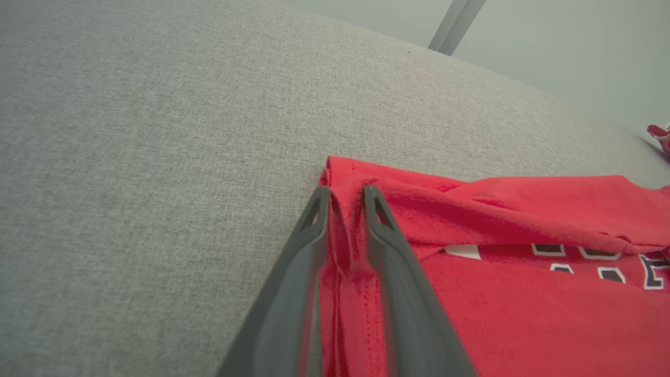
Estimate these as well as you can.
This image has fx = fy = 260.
1. What's the distance from my viewpoint to pixel (497, 329)? [meters] Reply in plain English.
The distance from the camera to pixel (497, 329) is 0.12 m.
2. is pixel (154, 174) more distant from the lens than pixel (109, 14)
Answer yes or no.
No
3. I'd like to know which is nearer the camera: pixel (145, 120) or pixel (364, 72). Reply in plain English.
Comparing how far pixel (145, 120) and pixel (364, 72) are from the camera, the nearer is pixel (145, 120).
4. Compute the depth of pixel (323, 118) in camera coordinates. [meters] Reply in plain English.
The camera sees pixel (323, 118) at a depth of 0.18 m.
5. I'd like the distance from the camera to pixel (611, 319). [meters] Reply in plain English.
Pixel (611, 319) lies at roughly 0.14 m from the camera.
6. how far away is pixel (364, 72) from pixel (154, 174)
[meters] Reply in plain English.
The distance of pixel (154, 174) from pixel (364, 72) is about 0.19 m.
